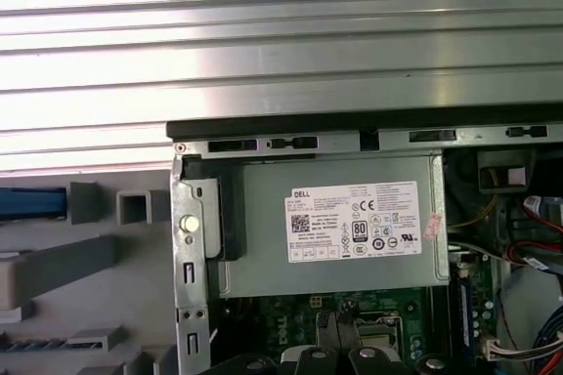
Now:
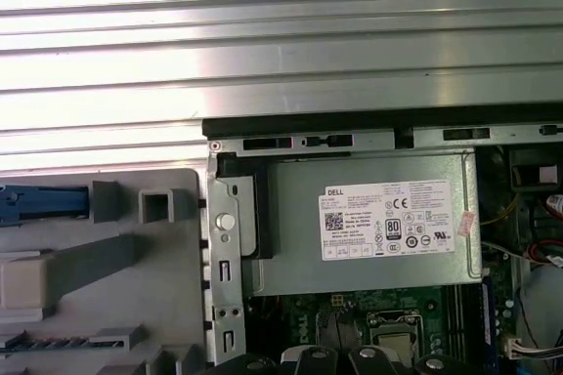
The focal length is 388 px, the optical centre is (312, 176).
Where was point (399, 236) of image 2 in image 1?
[365, 238]
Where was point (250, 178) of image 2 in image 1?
[215, 180]
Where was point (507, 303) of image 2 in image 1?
[487, 304]
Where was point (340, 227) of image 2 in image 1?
[307, 229]
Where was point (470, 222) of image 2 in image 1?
[437, 224]
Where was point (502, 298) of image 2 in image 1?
[482, 299]
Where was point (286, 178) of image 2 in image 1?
[253, 180]
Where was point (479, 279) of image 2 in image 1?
[446, 281]
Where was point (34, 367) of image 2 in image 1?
[13, 369]
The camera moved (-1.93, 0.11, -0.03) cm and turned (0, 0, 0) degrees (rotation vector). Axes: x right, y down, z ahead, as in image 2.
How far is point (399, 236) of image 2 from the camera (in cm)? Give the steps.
Same point in image 1: (365, 238)
Lens distortion: small
Without the rotation = (365, 238) rotated by (0, 0, 0) degrees = (365, 238)
Disparity in x = 365 - 399 = -34 px
Pixels from centre = 365 - 312 = 53 px
Depth = (focal length × move right - pixels from centre × move ahead) / disparity = (388 × (-1.93) - 53 × (-0.03)) / (-34) = (-748.84 - (-1.59)) / (-34) = -747.25 / (-34) = 22.0 cm
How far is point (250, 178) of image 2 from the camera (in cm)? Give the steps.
Same point in image 1: (215, 180)
Lens distortion: small
Without the rotation = (215, 180) rotated by (0, 0, 0) degrees = (215, 180)
Disparity in x = 215 - 250 = -35 px
Pixels from centre = 215 - 312 = -97 px
Depth = (focal length × move right - pixels from centre × move ahead) / disparity = (388 × (-1.93) - (-97) × (-0.03)) / (-35) = (-748.84 - 2.91) / (-35) = -751.75 / (-35) = 21.5 cm
